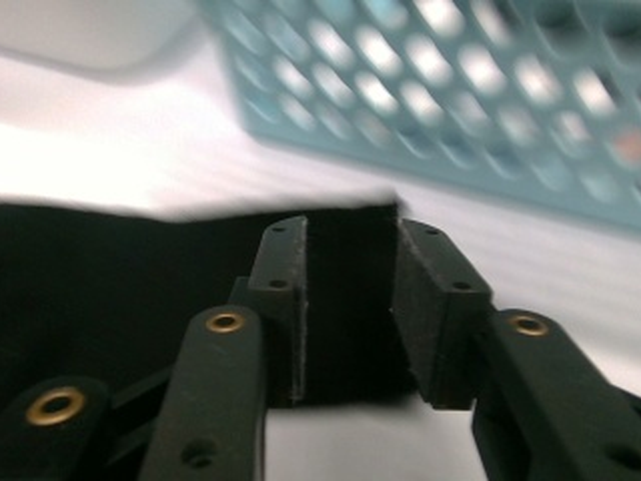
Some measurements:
### checking depth order, the spot at pixel (213,131) or the spot at pixel (477,121) nearer the camera?
The spot at pixel (477,121).

### Which has the lower depth value, the spot at pixel (163,163) or the spot at pixel (293,343)?
The spot at pixel (293,343).

### For this image, determine the depth of the spot at pixel (505,181). Use cm.
Approx. 15.1 cm.

### Is the spot at pixel (53,369) farther from the camera than the spot at pixel (461,353), or is it the other way around?
The spot at pixel (53,369).

### Not the pixel distance, the real one: how far is the spot at pixel (163,163) from the spot at pixel (477,121) (cm)?
Approx. 12.5 cm.

### Please give distance of the spot at pixel (461,353) from the spot at pixel (53,369). Use cm.
Approx. 11.5 cm.

